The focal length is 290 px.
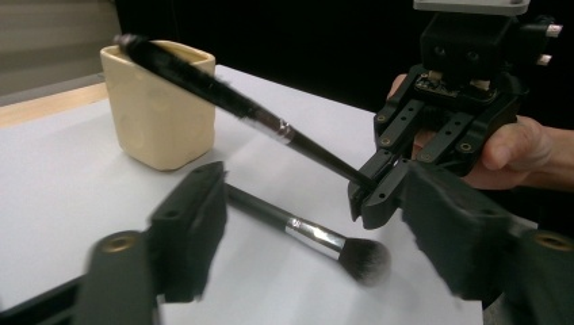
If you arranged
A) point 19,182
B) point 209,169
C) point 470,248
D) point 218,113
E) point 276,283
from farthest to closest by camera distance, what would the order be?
point 218,113 → point 19,182 → point 276,283 → point 209,169 → point 470,248

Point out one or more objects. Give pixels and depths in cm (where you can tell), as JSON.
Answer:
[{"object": "cream cup", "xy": [160, 102], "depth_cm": 25.2}, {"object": "thin brush", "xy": [271, 125]}]

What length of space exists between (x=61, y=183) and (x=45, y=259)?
3.39 inches

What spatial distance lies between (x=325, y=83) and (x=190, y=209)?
0.83 meters

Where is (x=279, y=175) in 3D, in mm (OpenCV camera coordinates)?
(-9, 14, 325)

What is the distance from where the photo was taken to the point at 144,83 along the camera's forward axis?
0.24 meters

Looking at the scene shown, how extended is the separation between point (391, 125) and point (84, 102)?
0.45m

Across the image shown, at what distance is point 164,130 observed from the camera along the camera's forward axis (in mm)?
268

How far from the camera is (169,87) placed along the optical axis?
0.25m

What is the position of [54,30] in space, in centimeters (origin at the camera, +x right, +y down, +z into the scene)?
(-96.6, -55.0, 121.1)

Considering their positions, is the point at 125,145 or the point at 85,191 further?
the point at 125,145

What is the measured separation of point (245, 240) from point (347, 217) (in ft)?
0.34

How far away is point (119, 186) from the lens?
0.28m

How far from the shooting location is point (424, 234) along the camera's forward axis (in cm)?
8.9

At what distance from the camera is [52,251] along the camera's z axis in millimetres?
210

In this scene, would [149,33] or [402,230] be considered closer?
[402,230]

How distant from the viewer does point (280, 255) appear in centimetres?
23.8

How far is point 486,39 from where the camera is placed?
0.16 meters
